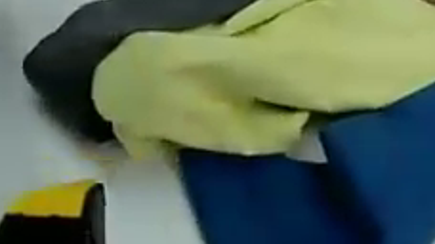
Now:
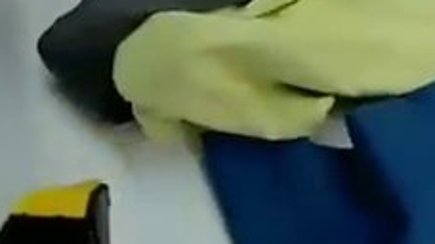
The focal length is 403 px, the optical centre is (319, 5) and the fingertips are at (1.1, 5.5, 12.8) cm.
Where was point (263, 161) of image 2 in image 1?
[240, 177]
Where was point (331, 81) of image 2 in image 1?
[308, 96]
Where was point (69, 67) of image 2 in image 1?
[54, 87]
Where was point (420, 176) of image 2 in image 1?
[395, 189]
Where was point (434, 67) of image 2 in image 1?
[412, 79]
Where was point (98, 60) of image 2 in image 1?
[79, 79]
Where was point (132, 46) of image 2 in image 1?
[110, 66]
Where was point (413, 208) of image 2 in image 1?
[387, 223]
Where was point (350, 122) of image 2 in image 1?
[324, 138]
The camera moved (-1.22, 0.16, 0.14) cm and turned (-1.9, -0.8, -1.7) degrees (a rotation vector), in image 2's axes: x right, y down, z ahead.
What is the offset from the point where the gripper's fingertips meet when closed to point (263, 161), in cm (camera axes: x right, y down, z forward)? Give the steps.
In image 1: (240, 177)
Lens distortion: too large to triangulate
Depth ≈ 20.5 cm
Right of the camera ≈ -3.0 cm
Down from the camera ≈ 8.4 cm
Offset = (right, down, depth) − fingertips = (-3.0, 8.4, 20.5) − (1.1, 5.5, 12.8) = (-4.1, 2.9, 7.7) cm
Would the fingertips close on that exact spot? no
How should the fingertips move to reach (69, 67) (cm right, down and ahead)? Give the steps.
In image 1: (54, 87)
Lens distortion: too large to triangulate
Depth ≈ 23.4 cm
Right of the camera ≈ -17.0 cm
Down from the camera ≈ 4.2 cm
Offset = (right, down, depth) − fingertips = (-17.0, 4.2, 23.4) − (1.1, 5.5, 12.8) = (-18.1, -1.3, 10.6) cm
Would the fingertips close on that exact spot? no
